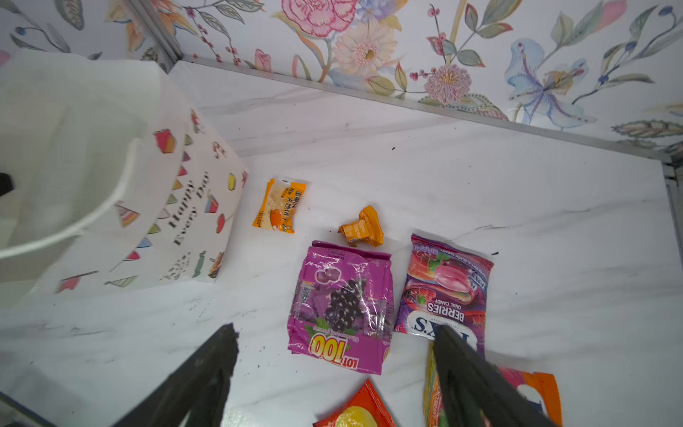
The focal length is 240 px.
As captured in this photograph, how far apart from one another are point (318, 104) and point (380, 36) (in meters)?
0.181

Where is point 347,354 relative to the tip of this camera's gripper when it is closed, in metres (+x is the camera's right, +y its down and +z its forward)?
(0.022, 0.143, 0.229)

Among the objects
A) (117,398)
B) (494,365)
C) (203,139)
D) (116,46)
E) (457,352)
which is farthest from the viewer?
(116,46)

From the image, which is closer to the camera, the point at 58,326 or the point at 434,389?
the point at 434,389

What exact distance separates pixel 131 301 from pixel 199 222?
24.3 cm

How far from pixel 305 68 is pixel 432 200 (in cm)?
43.0

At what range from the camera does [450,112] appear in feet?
1.780

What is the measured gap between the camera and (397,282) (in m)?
0.405

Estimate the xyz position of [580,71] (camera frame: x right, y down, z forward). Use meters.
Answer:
(0.446, -0.218, 0.428)

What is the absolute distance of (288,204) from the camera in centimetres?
44.5

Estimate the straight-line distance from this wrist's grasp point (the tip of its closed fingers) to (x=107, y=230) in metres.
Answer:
0.230

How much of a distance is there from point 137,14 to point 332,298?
76.8 cm

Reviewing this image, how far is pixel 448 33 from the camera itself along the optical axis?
442 millimetres

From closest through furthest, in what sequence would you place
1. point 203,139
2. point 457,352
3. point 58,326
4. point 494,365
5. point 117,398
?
point 457,352, point 203,139, point 494,365, point 117,398, point 58,326

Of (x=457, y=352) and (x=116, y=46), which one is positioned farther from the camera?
(x=116, y=46)

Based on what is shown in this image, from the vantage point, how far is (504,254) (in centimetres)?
40.8

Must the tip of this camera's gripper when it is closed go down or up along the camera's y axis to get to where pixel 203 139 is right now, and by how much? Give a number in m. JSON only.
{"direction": "up", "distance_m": 0.125}

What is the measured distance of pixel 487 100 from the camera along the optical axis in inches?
20.60

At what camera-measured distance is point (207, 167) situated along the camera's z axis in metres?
0.320

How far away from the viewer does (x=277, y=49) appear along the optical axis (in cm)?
58.2

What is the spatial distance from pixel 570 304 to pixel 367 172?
1.262 ft

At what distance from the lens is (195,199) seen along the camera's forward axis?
306mm

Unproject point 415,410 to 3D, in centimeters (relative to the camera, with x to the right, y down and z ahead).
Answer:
(11.9, 27.7, 34.0)

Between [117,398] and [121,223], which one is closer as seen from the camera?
[121,223]

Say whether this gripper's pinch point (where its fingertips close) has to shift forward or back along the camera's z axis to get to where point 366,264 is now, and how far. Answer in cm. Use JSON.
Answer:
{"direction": "forward", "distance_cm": 26.6}

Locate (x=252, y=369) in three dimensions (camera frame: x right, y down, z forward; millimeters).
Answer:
(-124, 243, 370)

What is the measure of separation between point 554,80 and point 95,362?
0.932 m
